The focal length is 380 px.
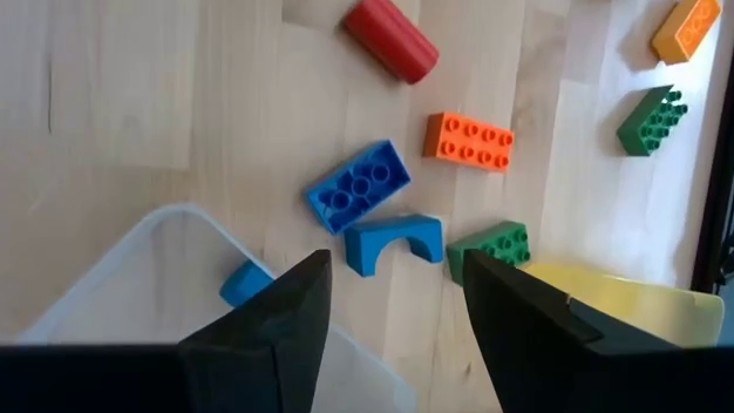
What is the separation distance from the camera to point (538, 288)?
79 mm

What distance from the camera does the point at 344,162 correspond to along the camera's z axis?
0.260 m

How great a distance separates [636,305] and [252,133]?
1.346 ft

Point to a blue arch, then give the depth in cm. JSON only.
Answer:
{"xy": [391, 229], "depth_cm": 24.8}

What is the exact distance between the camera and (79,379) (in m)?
0.035

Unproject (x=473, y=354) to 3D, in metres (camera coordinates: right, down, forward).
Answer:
(0.091, 0.127, 0.324)

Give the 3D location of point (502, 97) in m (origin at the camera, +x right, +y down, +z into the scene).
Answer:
(0.108, -0.086, 0.303)

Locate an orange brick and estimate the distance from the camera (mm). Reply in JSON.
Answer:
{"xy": [468, 140], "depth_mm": 272}

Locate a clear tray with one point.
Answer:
[144,272]

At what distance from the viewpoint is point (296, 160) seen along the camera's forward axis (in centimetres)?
24.8

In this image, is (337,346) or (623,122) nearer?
(337,346)

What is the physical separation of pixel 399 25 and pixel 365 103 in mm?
53

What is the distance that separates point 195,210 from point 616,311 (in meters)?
0.402

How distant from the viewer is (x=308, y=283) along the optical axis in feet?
0.266

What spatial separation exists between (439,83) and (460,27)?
0.045 metres

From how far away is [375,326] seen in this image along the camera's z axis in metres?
0.285

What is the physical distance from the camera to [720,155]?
0.418 m

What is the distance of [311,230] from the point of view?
257mm

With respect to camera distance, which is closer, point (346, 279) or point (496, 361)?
point (496, 361)

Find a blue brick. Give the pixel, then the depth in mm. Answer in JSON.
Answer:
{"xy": [357, 185], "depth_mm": 247}

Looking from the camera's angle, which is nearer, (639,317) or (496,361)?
(496,361)
